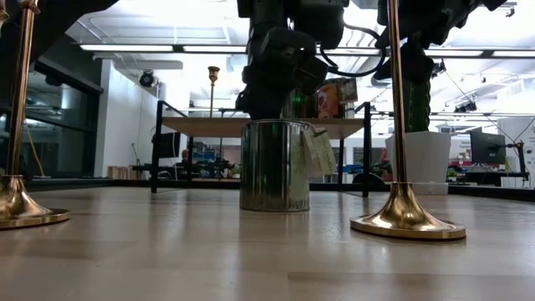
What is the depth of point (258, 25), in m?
0.367
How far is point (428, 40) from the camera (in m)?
0.382
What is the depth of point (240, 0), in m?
0.387
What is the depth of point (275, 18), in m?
0.367
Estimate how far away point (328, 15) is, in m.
0.371
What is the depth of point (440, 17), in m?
0.356
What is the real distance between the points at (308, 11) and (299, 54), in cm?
9.4
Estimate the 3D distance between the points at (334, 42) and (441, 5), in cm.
13.3
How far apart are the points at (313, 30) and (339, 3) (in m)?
0.050
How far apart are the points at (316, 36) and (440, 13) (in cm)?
15.9
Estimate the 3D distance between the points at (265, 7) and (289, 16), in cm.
5.4
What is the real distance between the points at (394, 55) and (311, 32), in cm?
13.2
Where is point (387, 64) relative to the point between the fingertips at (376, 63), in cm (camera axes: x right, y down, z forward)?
2.7, -0.7, 2.8
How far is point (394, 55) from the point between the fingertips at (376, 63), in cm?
6.0
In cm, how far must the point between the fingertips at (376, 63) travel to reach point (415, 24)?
6.1
